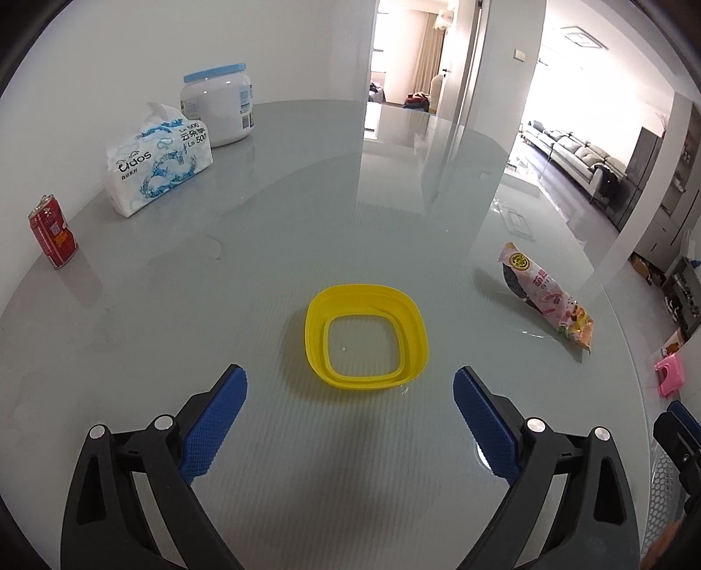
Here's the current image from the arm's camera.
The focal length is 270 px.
Could you estimate how far the tissue pack located at x=157, y=162 is from the camera in cm? Answer in JSON.
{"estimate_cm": 24.8}
Estimate how far the surface at x=336, y=307 lies from the wrapper located at x=545, y=296 in the physical scene. (Unit: cm) Answer in JSON.
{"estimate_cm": 17.3}
how far is it the surface at x=124, y=251 to the tissue pack located at x=157, y=162
(Unit: cm) Answer in JSON.
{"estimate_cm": 12.8}
Of the wrapper located at x=545, y=296 and the surface at x=124, y=251, which sits deeper in the scene? Answer in JSON.
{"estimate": "surface at x=124, y=251"}
The surface at x=213, y=158 and the surface at x=525, y=142: which one is nearer to the camera? Answer in JSON.
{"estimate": "surface at x=213, y=158"}
